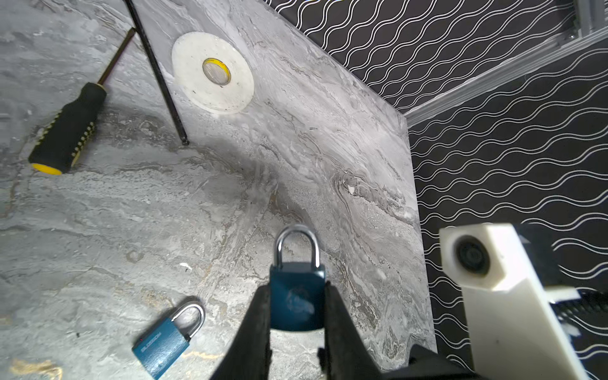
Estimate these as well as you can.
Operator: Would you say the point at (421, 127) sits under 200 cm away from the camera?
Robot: yes
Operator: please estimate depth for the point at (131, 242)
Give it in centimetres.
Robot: roughly 22.0 cm
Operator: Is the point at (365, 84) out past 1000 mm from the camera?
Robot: no
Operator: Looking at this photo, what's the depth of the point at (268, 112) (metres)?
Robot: roughly 0.370 m
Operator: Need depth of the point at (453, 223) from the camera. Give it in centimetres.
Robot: roughly 58.5 cm
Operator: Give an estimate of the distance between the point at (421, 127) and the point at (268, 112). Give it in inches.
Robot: roughly 23.8 in
